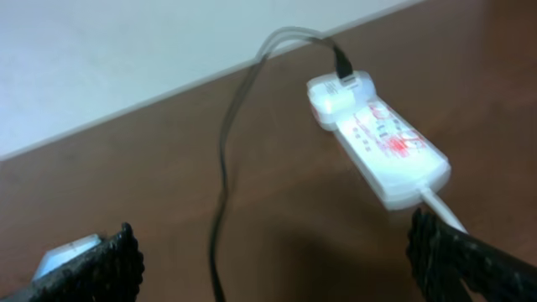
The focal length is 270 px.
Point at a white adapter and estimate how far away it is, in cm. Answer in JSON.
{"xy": [404, 166], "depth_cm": 24.0}
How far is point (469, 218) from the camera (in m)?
0.216
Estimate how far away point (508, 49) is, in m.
0.365
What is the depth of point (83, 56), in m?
0.496
